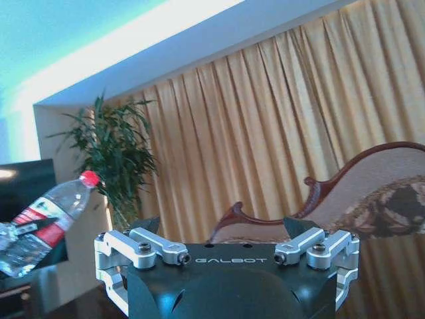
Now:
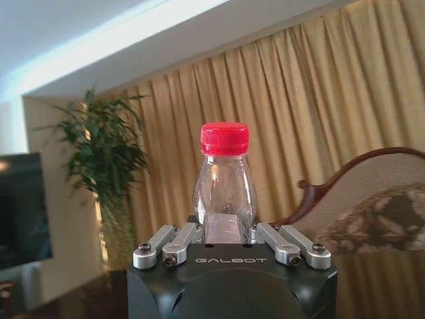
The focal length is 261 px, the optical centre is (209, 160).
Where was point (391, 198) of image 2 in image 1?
[396, 191]
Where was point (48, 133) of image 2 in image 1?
[60, 140]
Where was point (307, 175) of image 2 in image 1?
[313, 172]
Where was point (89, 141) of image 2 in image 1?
[99, 146]
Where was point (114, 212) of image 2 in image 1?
[126, 214]
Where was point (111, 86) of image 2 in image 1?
[118, 93]
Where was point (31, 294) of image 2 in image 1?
[48, 296]
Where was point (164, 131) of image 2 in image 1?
[170, 135]
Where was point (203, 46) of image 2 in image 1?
[207, 51]
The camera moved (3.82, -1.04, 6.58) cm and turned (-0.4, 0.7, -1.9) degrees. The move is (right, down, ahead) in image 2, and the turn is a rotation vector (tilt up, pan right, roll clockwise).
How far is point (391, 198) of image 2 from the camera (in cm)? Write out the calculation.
Match in image 1: (396, 191)
Lens distortion: small
Corrected for the turn = (396, 191) rotated by (0.4, -0.7, 1.9) degrees = (390, 195)
Parallax in y = 195 - 198 = -3 px, too small to triangulate
Depth by eye ≈ 138.2 cm
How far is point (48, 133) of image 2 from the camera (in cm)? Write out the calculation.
Match in image 1: (60, 140)
Lens distortion: small
Corrected for the turn = (60, 140) rotated by (0.4, -0.7, 1.9) degrees = (56, 133)
Parallax in x = 56 - 48 = 8 px, too small to triangulate
Depth by eye ≈ 267.0 cm
